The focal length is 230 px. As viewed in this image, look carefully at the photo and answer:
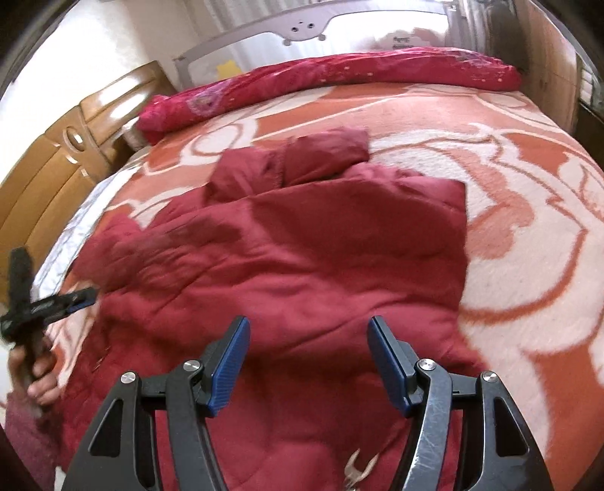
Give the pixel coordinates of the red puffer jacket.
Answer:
(302, 264)

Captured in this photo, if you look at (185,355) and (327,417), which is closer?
(327,417)

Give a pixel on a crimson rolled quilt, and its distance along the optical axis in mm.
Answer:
(340, 79), 605 mm

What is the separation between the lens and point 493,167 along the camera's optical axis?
9.59 inches

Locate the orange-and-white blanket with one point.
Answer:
[529, 245]

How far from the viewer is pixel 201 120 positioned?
77.8 centimetres

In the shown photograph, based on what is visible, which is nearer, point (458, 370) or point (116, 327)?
point (458, 370)

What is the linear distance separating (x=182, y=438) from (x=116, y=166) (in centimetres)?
136.0

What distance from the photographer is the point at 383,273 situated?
160mm

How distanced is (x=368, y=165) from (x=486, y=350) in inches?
9.26

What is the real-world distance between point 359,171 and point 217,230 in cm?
16.8

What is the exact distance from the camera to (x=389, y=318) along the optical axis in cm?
12.9

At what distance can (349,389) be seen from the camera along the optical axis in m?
0.12

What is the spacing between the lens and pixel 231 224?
197mm

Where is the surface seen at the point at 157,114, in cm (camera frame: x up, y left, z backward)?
(68.8, 70.8, -77.2)

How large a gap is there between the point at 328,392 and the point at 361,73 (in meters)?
0.85

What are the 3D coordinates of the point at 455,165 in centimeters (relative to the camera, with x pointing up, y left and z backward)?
(13.4, -21.4, -26.4)

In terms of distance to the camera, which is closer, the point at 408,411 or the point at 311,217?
the point at 408,411

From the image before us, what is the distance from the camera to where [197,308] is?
159mm

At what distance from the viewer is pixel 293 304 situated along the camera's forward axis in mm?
144
